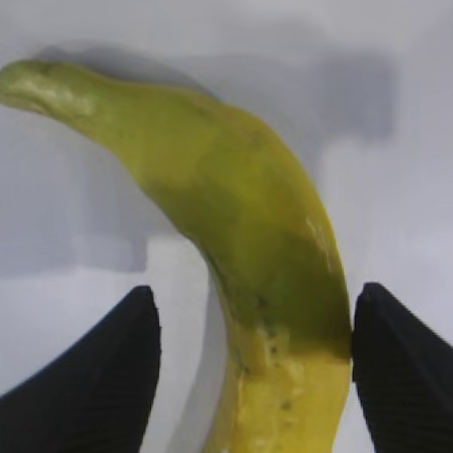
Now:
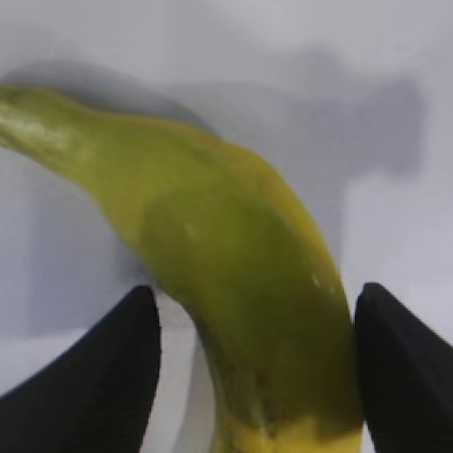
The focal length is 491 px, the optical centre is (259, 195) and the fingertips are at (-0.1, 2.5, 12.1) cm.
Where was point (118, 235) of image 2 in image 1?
[139, 187]
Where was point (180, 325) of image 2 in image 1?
[195, 260]
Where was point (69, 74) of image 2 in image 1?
[92, 52]
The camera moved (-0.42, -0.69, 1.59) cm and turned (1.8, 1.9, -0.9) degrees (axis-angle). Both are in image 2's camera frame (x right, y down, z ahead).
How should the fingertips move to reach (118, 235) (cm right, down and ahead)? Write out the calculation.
Same point in image 1: (139, 187)
Lens distortion: small
Corrected for the turn = (139, 187) rotated by (-1.8, -1.9, 0.9) degrees = (122, 200)
Shift in y = 200 - 235 = -35 px
Pixels from centre = 200 - 195 = 5 px
Depth = (focal length · move down - pixels from centre · move ahead) / shift = (491 · (-0.69) - 5 · 1.59) / (-35) = (-338.79 - 7.95) / (-35) = -346.74 / (-35) = 9.9 cm
Right of the camera = (x - centre x) · depth / focal length = (118 - 259) · 9.9 / 491 = -2.8 cm
Down from the camera = (y - centre y) · depth / focal length = (235 - 195) · 9.9 / 491 = 0.8 cm
From the fingertips = (right, down, depth) - fingertips = (-2.8, 0.8, 9.9) - (-0.1, 2.5, 12.1) = (-2.7, -1.7, -2.2) cm
Between the fingers? no
